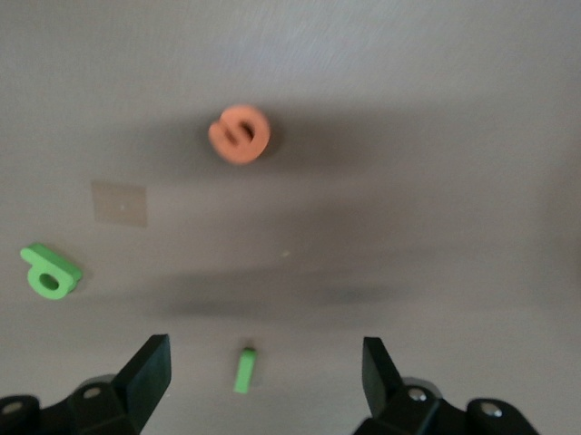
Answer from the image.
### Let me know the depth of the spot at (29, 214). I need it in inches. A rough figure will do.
around 8 inches

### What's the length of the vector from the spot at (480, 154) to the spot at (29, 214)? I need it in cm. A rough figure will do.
around 24 centimetres

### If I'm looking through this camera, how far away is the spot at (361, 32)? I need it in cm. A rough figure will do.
around 15 centimetres

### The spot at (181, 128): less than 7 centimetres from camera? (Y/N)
N

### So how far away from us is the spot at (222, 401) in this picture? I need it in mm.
around 233 millimetres

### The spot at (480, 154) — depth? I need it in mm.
around 166 millimetres

